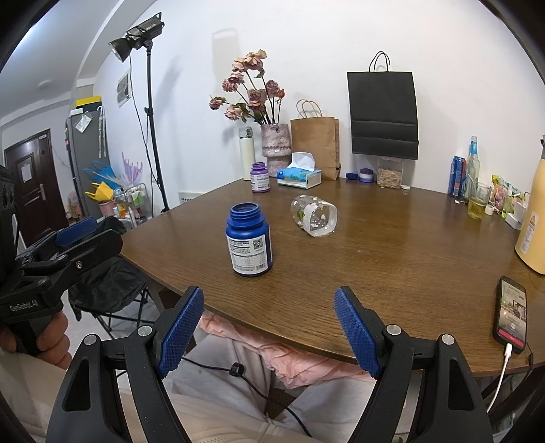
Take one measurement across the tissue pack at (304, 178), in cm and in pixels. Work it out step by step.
Actual span ~ 16.3 cm
Edge pixels: (277, 175), (321, 180)
Span in the image = sqrt((321 - 277)**2 + (180 - 175)**2) = 44 px
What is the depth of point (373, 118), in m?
0.591
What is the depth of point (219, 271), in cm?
32.5
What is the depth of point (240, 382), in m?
0.300
